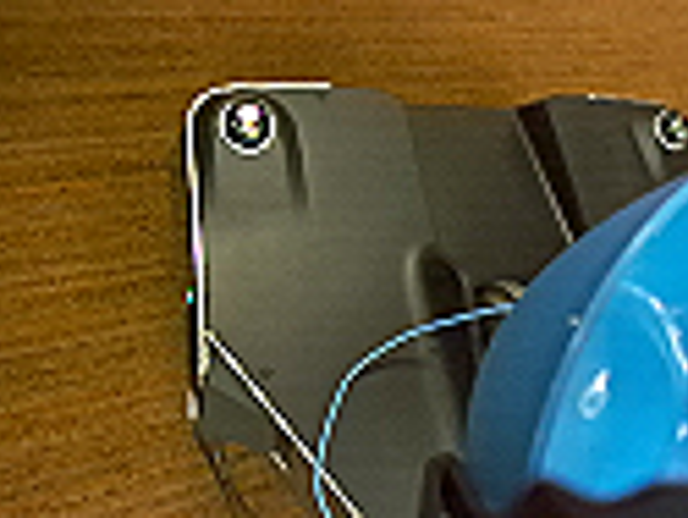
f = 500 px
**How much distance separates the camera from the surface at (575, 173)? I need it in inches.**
22.5 in

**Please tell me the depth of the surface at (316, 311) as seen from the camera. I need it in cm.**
43.5 cm

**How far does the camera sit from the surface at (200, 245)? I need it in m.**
0.437 m

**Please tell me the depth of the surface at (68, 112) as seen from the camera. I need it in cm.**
67.5 cm

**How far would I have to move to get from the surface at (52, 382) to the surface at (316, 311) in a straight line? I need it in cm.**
43.5 cm

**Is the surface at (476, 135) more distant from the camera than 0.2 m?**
yes

